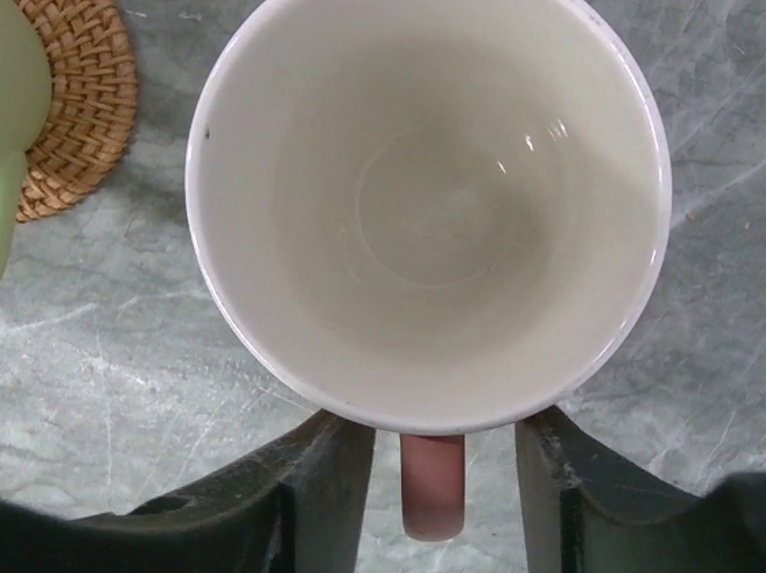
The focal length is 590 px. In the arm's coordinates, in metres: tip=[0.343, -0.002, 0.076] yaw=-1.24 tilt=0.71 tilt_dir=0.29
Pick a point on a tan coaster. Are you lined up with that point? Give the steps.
Tan coaster: at (77, 150)
Where the gripper would land if lowered vertically: (445, 399)
Offset right in the picture ~ -0.120 m
Offset up in the picture ~ 0.069 m
Picture right, in the arm's axes = (cos(yaw), sin(yaw)) = (cos(-1.24), sin(-1.24)) = (0.325, -0.946)
Picture up, in the arm's axes = (-sin(yaw), cos(yaw)) = (0.946, 0.325)
Move = offset right * picture right + offset up * picture up = -0.120 * (0.325, -0.946) + 0.069 * (0.946, 0.325) = (0.026, 0.136) m
Goal = tip + move = (0.343, -0.002) + (0.026, 0.136) = (0.369, 0.134) m
Length of the move = sqrt(0.026**2 + 0.136**2) = 0.138 m
Lined up (within 0.02 m)? 0.138 >= 0.02, so no
